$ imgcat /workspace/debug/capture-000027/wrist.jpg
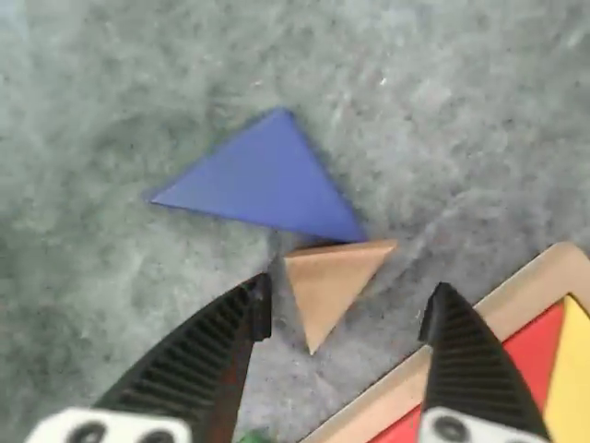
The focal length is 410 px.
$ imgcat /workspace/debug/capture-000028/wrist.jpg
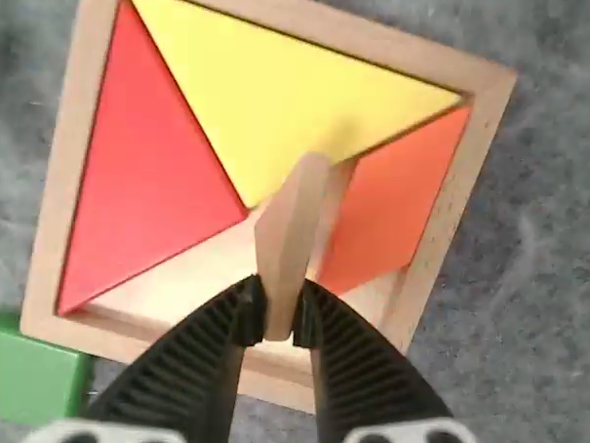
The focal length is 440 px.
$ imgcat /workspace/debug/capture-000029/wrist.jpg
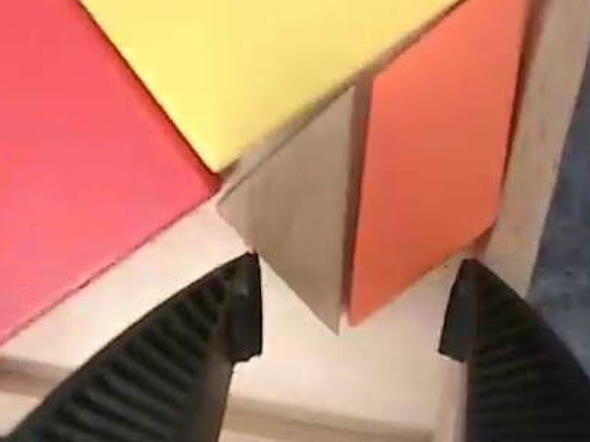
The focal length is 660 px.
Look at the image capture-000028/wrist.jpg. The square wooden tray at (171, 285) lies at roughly 5.8 inches from the camera.
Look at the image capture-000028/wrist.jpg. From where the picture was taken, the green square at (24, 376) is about 5.9 inches away.
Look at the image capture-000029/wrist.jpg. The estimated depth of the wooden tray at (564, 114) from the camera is 4.6 inches.
